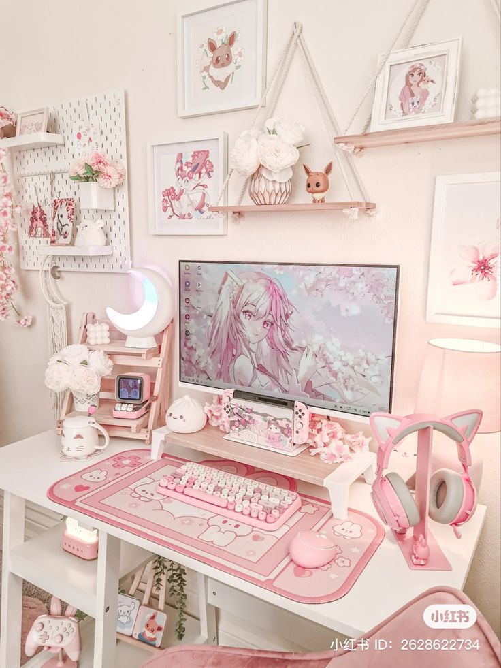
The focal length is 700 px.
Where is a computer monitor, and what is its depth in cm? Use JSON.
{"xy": [291, 331], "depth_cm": 172.6}
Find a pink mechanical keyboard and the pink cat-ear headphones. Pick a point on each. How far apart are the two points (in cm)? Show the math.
Pink mechanical keyboard: pixel (231, 496), depth ≈ 162.1 cm
Pink cat-ear headphones: pixel (441, 483), depth ≈ 149.1 cm
Gap in the image plane ≈ 45.1 cm
Depth gap = 162.1 - 149.1 = 13.0 cm
Straight-line distance = √(gap in the image plane² + depth gap²) = √(45.1² + 13.0²) = 46.9 cm
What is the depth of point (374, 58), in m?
1.63
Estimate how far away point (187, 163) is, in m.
1.96
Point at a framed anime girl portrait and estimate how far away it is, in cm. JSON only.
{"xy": [417, 86], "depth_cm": 153.9}
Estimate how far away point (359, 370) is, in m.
1.64
